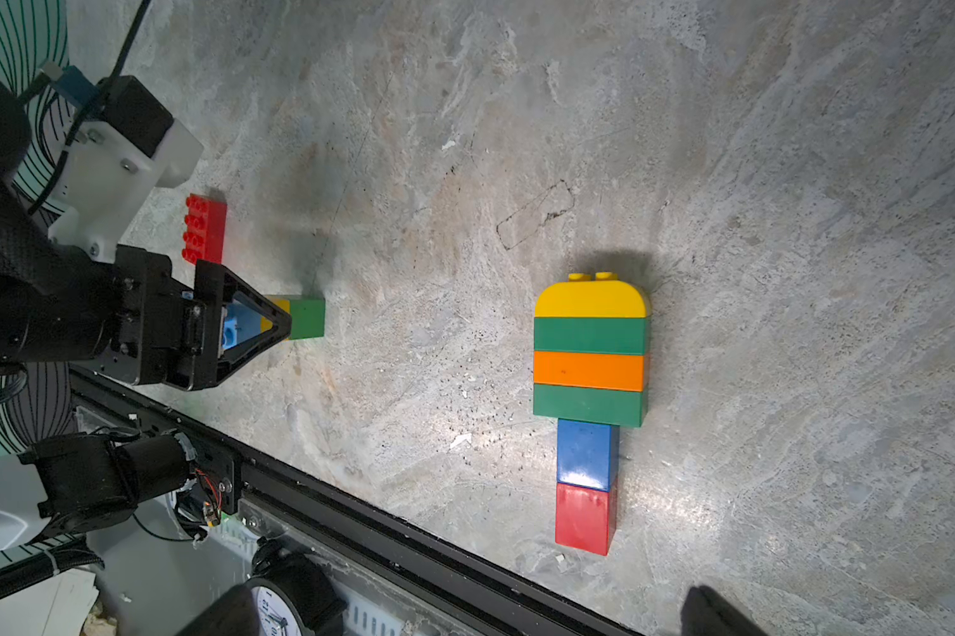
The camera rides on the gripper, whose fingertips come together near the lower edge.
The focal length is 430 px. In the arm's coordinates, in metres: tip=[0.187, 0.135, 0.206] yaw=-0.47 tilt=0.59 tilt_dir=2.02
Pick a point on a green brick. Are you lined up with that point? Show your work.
Green brick: pixel (611, 407)
Going straight down, the gripper lands at: (607, 430)
Gap right in the image: about 0.001 m
Gap up in the image: about 0.013 m
Image right, in the arm's axes = (cos(yaw), sin(yaw)) = (cos(-0.47), sin(-0.47)) = (0.892, -0.453)
Image up, in the arm's axes = (-sin(yaw), cos(yaw)) = (0.453, 0.892)
Move = gap right * image right + gap up * image up = 0.001 * (0.892, -0.453) + 0.013 * (0.453, 0.892) = (0.007, 0.011) m
New position = tip + move = (0.187, 0.135) + (0.007, 0.011) = (0.194, 0.146) m
Distance to move = sqrt(0.007^2 + 0.011^2) = 0.013 m
Lined up (within 0.02 m)? 0.013 < 0.02, so yes
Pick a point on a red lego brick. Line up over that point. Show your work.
Red lego brick: pixel (586, 512)
Going straight down, the gripper lands at: (607, 430)
Gap right in the image: about -0.011 m
Gap up in the image: about -0.049 m
Image right, in the arm's axes = (cos(yaw), sin(yaw)) = (cos(-0.47), sin(-0.47)) = (0.892, -0.453)
Image up, in the arm's axes = (-sin(yaw), cos(yaw)) = (0.453, 0.892)
Move = gap right * image right + gap up * image up = -0.011 * (0.892, -0.453) + (-0.049) * (0.453, 0.892) = (-0.032, -0.039) m
New position = tip + move = (0.187, 0.135) + (-0.032, -0.039) = (0.155, 0.096) m
Distance to move = sqrt((-0.032)^2 + (-0.039)^2) = 0.050 m
Lined up before the move (within 0.02 m)? 0.050 >= 0.02, so no
